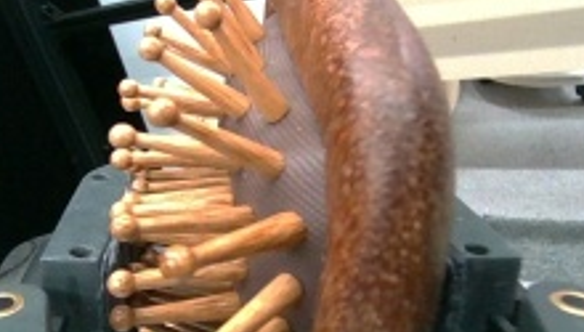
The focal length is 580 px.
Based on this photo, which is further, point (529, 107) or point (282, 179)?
point (529, 107)

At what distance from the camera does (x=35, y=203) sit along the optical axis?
147.4 centimetres

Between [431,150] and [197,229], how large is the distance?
0.122 feet

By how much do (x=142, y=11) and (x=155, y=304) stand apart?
1182mm

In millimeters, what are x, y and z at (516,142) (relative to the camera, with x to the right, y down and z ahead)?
(591, -64, 1655)

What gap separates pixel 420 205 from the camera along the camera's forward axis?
2.65 inches

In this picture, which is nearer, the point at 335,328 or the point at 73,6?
the point at 335,328

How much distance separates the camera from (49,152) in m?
1.484

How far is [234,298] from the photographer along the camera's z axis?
89 millimetres

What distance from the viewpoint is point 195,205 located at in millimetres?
91

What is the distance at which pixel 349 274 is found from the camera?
0.067 meters

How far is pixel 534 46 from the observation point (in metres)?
1.259

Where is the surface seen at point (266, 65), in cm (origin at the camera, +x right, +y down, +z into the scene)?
(-0.4, -1.6, 9.5)

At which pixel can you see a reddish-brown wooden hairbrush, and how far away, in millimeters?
(365, 211), 67 millimeters

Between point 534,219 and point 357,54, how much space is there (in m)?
1.424

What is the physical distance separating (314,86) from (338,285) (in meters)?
0.027

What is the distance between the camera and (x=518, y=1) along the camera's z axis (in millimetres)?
1216

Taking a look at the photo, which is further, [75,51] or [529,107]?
[529,107]
